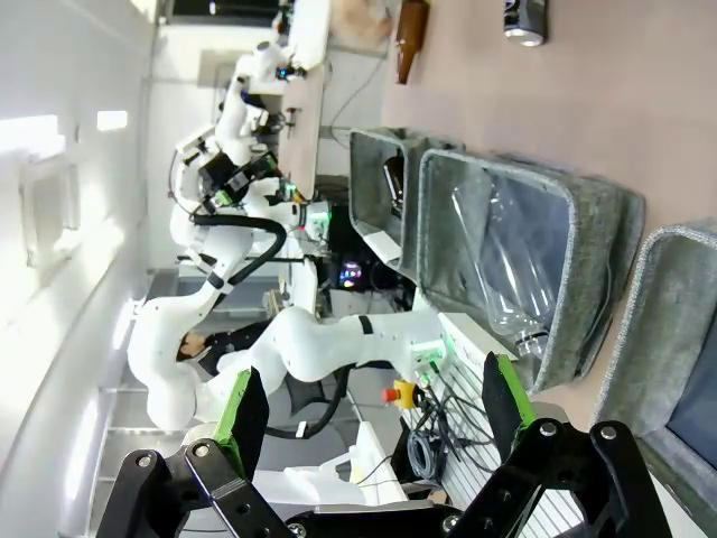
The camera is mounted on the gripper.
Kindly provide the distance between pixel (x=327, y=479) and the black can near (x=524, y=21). approx. 1.19 m
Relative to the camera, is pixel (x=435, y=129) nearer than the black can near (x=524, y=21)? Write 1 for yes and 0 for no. 0
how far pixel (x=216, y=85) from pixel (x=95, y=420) approx. 4.28 m
